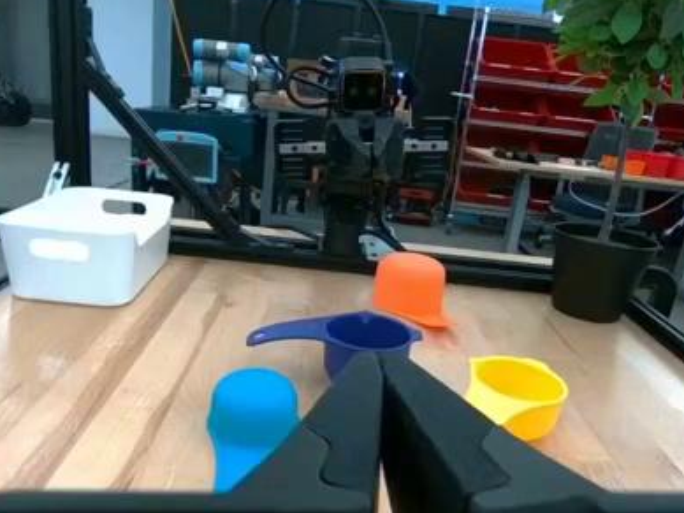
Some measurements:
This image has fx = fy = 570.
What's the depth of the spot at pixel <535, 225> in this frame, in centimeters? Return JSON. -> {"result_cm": 397.3}
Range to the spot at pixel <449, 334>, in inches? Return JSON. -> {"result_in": 23.5}
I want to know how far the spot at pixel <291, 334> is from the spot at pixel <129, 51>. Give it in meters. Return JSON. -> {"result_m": 4.974}
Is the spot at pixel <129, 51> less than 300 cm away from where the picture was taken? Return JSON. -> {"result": false}
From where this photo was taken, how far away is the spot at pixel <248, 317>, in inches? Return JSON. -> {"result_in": 23.0}
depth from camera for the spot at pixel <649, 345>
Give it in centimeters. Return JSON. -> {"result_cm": 62.9}
